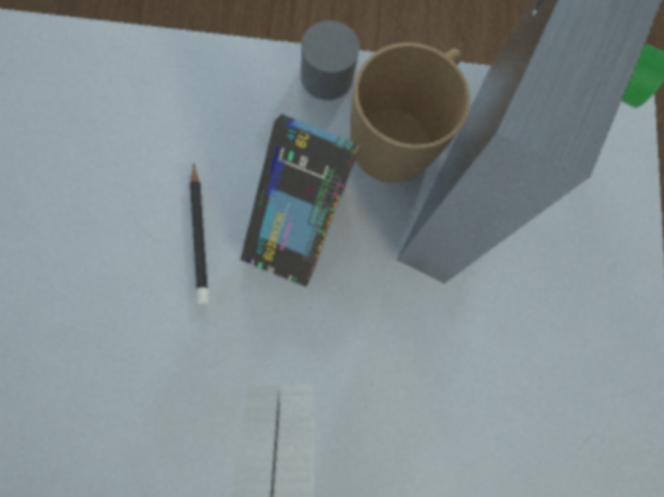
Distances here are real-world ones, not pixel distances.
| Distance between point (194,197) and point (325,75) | 14.9 centimetres |
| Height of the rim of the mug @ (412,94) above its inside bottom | 7.4 centimetres |
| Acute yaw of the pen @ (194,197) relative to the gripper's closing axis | 84° |
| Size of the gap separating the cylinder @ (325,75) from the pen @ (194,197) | 12.2 centimetres |
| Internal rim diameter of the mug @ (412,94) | 8.1 centimetres |
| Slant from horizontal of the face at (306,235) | 51° |
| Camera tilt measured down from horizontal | 72° |
